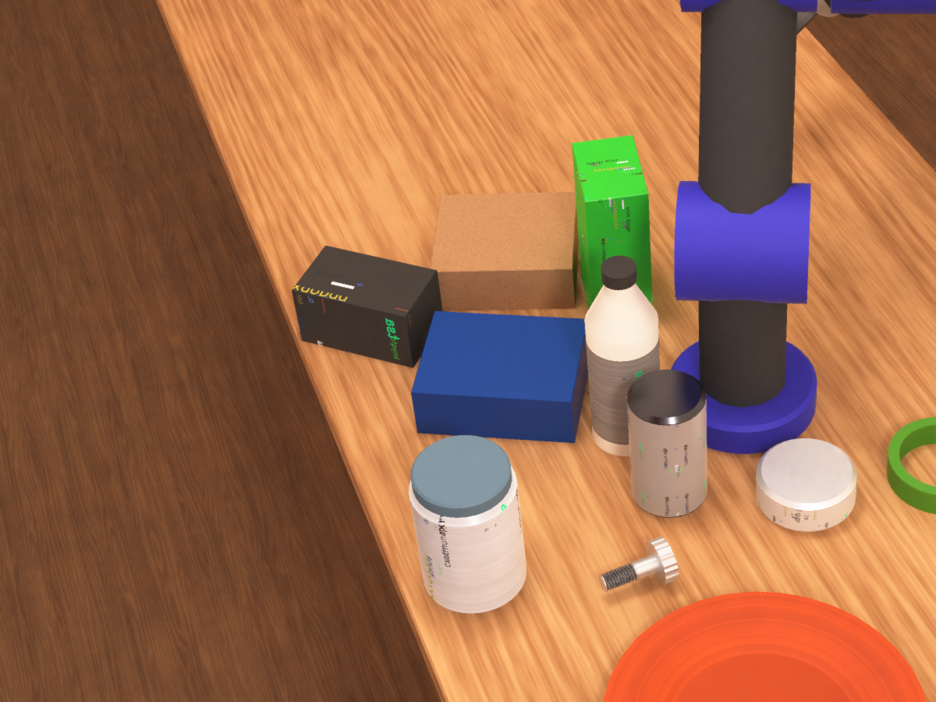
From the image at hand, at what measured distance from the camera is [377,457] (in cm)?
172.7

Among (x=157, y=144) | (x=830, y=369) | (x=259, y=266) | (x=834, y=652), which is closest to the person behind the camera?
(x=834, y=652)

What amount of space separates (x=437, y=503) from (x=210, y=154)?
1817mm

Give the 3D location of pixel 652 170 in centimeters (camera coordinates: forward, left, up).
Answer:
(200.2, -19.5, 19.1)

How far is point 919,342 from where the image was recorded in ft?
5.810

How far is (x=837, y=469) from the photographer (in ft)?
5.301

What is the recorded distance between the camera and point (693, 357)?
5.689 ft

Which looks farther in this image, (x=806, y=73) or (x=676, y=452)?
(x=806, y=73)

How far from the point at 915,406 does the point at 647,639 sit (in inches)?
14.49

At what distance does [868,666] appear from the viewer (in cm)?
149.0

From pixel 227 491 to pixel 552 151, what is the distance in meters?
0.825

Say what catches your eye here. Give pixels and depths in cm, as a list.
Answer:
- bolt (644,567): 156.8 cm
- jar (468,523): 150.2 cm

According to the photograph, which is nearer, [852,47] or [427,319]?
[427,319]

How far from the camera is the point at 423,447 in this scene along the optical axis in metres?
1.731

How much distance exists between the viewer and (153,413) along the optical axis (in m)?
2.748

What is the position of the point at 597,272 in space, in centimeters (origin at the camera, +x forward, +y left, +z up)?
(176.6, -12.1, 7.3)

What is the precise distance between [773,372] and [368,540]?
0.980m

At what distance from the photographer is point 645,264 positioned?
69.46 inches
